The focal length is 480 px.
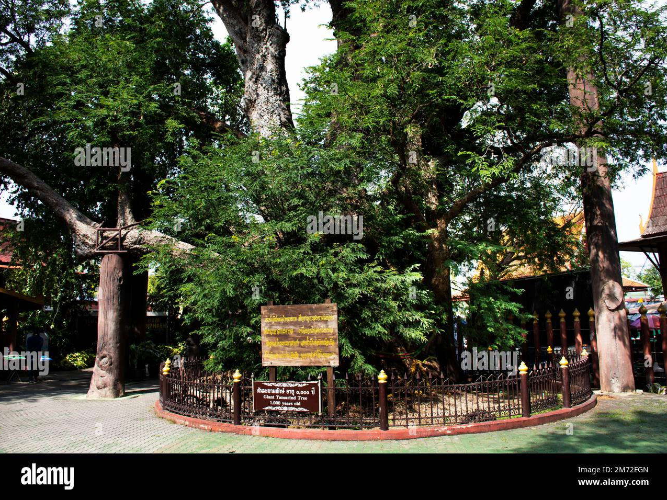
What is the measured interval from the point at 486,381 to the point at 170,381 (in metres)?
6.95

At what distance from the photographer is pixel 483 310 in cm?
1257

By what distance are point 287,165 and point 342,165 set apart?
4.02 ft

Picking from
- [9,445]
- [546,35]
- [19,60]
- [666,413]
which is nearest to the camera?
[9,445]

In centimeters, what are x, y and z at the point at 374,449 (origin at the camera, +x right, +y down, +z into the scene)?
(66, 321, 779)

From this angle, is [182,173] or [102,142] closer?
[182,173]

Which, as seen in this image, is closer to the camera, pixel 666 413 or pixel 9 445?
pixel 9 445

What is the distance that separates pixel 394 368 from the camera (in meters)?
12.1

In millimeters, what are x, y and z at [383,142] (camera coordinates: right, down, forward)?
(1172, -2508, 11309)

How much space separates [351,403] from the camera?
1089cm

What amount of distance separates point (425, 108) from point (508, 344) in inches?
249

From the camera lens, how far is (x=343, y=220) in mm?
11109

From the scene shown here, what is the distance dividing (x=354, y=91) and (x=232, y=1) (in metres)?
8.69

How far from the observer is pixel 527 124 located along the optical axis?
11636mm

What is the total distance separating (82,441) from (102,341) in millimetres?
6486

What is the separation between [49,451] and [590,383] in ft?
40.7

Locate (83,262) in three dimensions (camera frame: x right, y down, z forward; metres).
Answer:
(-11.55, 0.59, 22.42)

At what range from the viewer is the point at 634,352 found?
55.7 ft

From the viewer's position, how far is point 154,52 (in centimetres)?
1786

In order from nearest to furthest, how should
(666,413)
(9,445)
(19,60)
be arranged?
(9,445)
(666,413)
(19,60)

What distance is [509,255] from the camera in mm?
20386

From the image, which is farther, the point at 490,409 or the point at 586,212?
the point at 586,212

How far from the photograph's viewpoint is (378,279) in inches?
419
